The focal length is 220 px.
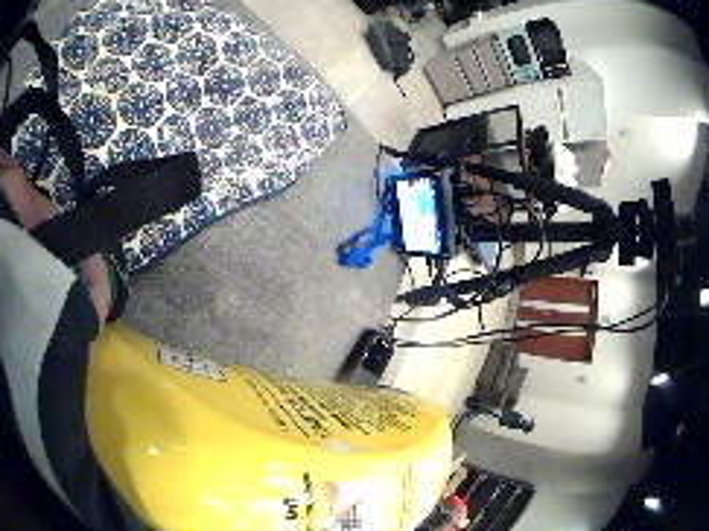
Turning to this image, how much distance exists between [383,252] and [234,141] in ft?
0.89

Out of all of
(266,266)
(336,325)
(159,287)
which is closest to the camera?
(159,287)

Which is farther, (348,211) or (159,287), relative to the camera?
(348,211)

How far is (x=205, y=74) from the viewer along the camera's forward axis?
0.12m

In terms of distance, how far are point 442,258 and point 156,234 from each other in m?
0.34

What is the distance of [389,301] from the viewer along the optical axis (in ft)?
1.29

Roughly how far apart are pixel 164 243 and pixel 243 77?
16.9 centimetres

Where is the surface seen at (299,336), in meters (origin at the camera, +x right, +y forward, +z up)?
(-0.070, 0.275, -0.093)

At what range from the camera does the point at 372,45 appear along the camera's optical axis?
36.43 inches

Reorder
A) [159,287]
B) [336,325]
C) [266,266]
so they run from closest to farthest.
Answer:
1. [159,287]
2. [266,266]
3. [336,325]

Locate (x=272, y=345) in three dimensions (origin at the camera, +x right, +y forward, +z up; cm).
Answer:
(-9.7, 25.0, -9.8)

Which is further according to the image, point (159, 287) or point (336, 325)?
point (336, 325)

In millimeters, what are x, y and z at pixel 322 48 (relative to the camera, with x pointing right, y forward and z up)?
(-161, 733, 1032)

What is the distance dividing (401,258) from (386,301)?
8.4 centimetres

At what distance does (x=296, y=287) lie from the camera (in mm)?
262

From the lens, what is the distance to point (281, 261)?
9.61 inches

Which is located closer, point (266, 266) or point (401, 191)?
point (266, 266)

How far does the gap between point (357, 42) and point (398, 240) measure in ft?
4.29

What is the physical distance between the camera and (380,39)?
2.807ft

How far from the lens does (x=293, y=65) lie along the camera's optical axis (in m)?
0.17

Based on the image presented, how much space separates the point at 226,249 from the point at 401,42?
1.66 meters

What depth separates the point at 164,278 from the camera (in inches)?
6.40

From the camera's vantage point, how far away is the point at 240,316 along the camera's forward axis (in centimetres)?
22.0
